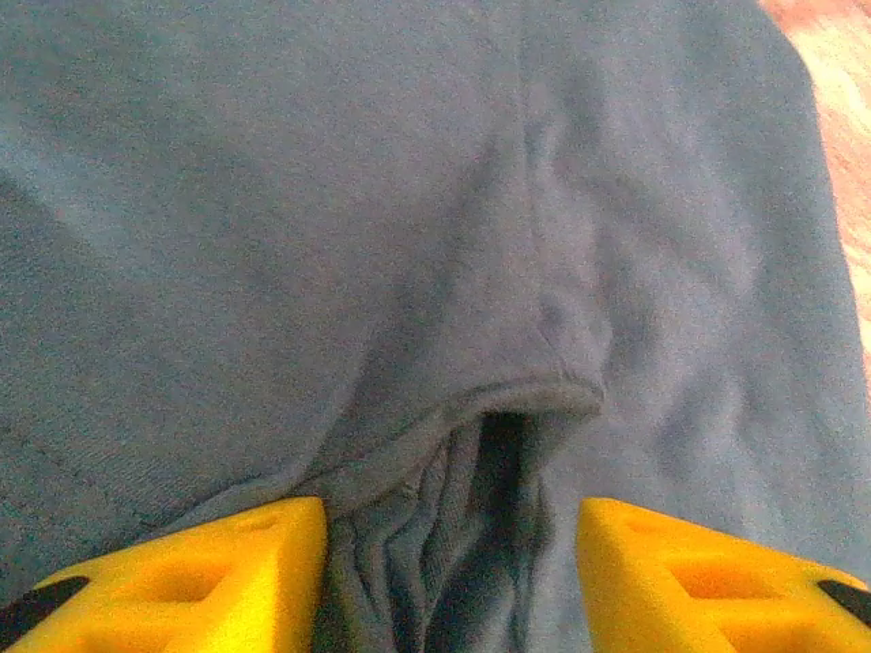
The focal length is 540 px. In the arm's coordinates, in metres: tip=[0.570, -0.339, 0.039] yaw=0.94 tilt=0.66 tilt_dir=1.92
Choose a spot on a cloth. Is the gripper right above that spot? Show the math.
Cloth: at (460, 268)
Spot straight below the gripper: (441, 522)
Gap right in the image ≈ 0.004 m
Gap up in the image ≈ 0.047 m
Image right, in the arm's axes = (cos(yaw), sin(yaw)) = (cos(0.94), sin(0.94)) = (0.590, 0.808)
Image up, in the arm's axes = (-sin(yaw), cos(yaw)) = (-0.808, 0.590)
Move = gap right * image right + gap up * image up = 0.004 * (0.590, 0.808) + 0.047 * (-0.808, 0.590) = (-0.036, 0.031) m
Goal = tip + move = (0.570, -0.339) + (-0.036, 0.031) = (0.534, -0.308) m
Length of the move = sqrt((-0.036)^2 + 0.031^2) = 0.048 m
Lined up (within 0.02 m)? 0.048 >= 0.02, so no
